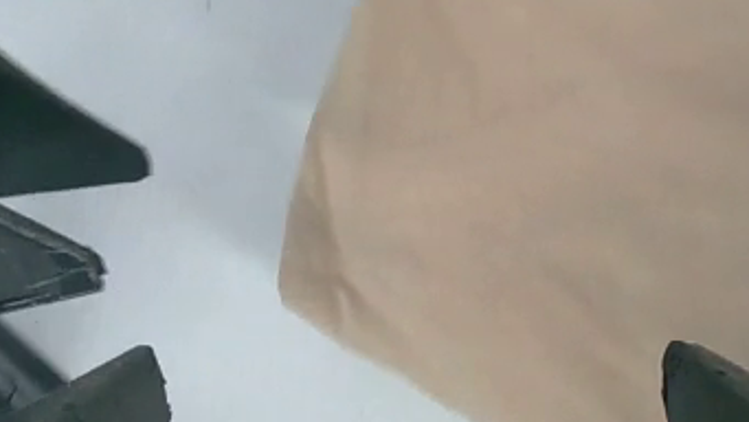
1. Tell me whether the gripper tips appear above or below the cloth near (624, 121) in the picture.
below
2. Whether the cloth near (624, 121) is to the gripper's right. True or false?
true
